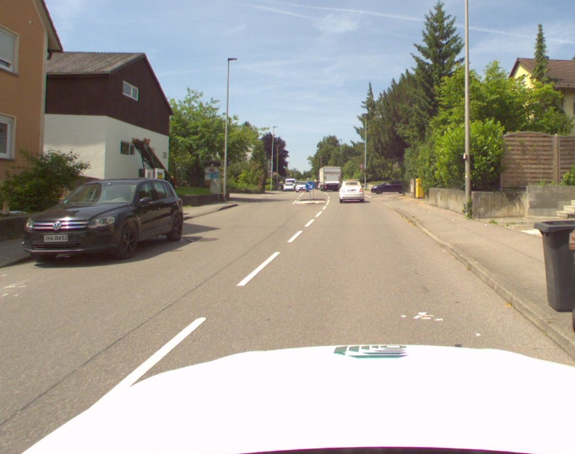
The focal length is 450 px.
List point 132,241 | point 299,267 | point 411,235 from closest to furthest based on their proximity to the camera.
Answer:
point 299,267 < point 132,241 < point 411,235

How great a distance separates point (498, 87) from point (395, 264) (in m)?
14.0

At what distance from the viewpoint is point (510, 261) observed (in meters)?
6.66

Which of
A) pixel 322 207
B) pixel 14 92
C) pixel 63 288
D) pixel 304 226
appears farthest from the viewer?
pixel 322 207

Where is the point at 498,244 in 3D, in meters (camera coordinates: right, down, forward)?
(4.35, 0.37, 8.63)

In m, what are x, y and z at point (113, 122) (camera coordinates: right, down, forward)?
(-8.73, -5.46, 24.64)

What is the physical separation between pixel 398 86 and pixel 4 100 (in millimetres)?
24439

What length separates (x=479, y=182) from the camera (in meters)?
14.4

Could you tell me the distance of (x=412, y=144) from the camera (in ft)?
94.3

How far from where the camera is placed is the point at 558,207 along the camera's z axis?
44.2ft

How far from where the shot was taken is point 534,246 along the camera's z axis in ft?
26.4

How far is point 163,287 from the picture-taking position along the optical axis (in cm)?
698

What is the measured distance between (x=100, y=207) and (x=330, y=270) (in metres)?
4.89

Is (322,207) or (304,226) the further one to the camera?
(322,207)

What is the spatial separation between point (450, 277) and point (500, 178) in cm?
943

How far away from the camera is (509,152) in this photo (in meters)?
14.1

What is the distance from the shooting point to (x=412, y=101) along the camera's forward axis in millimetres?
30996

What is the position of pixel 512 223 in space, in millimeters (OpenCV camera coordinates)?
(6520, -57, 12036)

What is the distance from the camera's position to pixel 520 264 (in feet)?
21.0

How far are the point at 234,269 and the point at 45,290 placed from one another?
2.65 metres

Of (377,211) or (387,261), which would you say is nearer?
(387,261)

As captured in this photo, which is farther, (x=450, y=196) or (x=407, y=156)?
(x=407, y=156)

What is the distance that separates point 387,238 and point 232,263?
4107 mm
